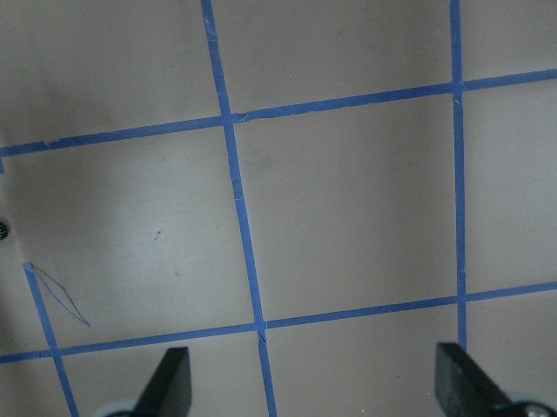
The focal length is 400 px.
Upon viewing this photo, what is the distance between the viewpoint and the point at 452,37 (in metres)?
0.402

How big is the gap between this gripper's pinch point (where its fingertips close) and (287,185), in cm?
28.8

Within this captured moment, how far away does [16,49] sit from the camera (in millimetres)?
394

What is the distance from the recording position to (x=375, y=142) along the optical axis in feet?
1.401

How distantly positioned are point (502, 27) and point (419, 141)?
136 millimetres

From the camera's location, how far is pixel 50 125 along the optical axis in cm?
41.3

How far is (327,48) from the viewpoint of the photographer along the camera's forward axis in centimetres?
40.2

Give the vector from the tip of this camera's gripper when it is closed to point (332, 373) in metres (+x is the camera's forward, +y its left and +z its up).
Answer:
(0.337, -0.049, -0.147)

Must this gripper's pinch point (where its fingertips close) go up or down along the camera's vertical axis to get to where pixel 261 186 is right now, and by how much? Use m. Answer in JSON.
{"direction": "up", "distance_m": 0.081}

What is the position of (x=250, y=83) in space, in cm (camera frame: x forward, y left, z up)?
(40.8, 3.4, 12.4)

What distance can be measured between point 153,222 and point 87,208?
0.236 ft

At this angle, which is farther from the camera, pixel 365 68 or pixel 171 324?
pixel 171 324

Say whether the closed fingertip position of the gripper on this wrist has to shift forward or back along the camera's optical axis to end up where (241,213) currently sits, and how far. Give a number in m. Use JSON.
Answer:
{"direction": "forward", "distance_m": 0.283}

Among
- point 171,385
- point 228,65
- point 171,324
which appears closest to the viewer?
point 171,385

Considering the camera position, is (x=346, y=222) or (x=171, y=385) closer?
(x=171, y=385)

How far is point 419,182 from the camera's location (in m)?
0.439

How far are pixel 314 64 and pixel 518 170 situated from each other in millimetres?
250

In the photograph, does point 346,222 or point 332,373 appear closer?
point 346,222

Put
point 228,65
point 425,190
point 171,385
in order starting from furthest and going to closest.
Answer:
point 425,190 > point 228,65 > point 171,385

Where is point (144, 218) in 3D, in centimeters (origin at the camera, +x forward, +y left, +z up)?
(44.1, 15.2, -1.4)

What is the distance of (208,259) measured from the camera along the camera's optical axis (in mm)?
455

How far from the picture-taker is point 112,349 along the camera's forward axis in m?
0.481

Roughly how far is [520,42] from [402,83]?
0.411 feet

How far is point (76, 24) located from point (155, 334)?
1.129 ft

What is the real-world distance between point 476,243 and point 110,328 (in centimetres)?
43.6

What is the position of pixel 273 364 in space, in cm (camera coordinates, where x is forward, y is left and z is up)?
(49.1, 1.2, -19.4)

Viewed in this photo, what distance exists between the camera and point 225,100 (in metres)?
0.412
